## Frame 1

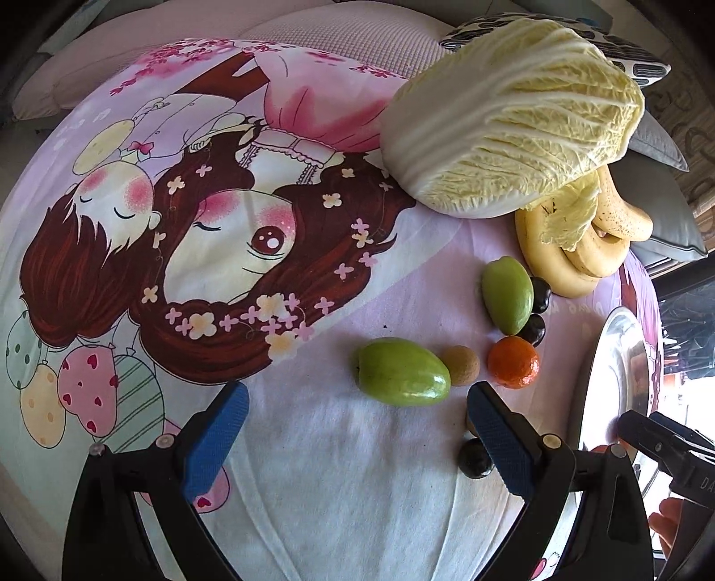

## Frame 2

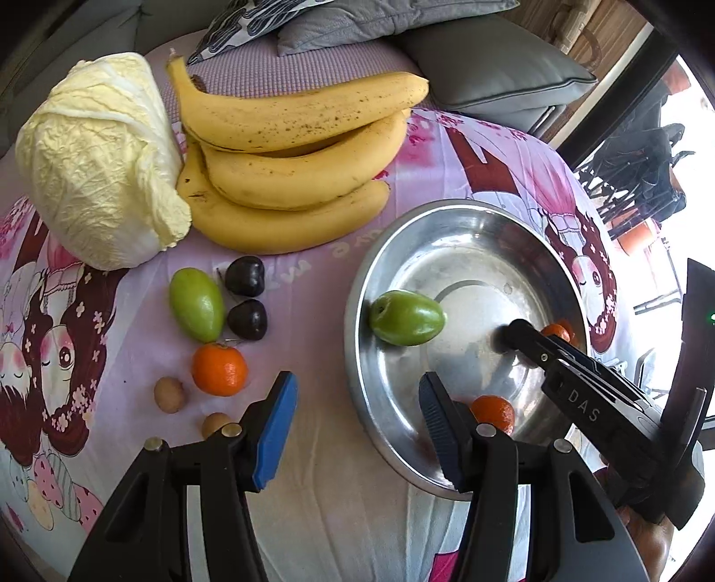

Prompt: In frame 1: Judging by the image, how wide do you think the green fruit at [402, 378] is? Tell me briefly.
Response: Looks like 0.036 m.

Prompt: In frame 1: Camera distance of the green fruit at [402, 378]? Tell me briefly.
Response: 0.131 m from the camera.

